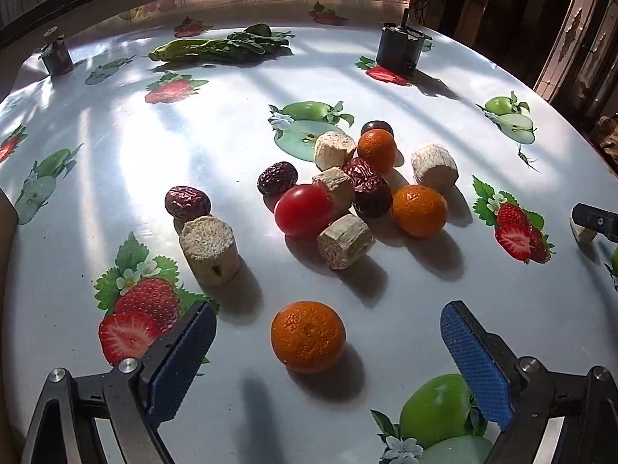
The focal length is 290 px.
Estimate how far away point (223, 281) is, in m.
0.143
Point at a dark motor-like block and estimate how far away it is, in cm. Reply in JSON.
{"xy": [399, 46], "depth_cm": 32.2}
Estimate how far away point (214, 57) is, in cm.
32.5
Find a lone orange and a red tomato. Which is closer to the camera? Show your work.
Lone orange: at (307, 337), depth ≈ 11.3 cm
Red tomato: at (304, 211), depth ≈ 15.7 cm
Depths: 11.3 < 15.7
Answer: lone orange
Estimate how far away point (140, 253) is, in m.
0.150
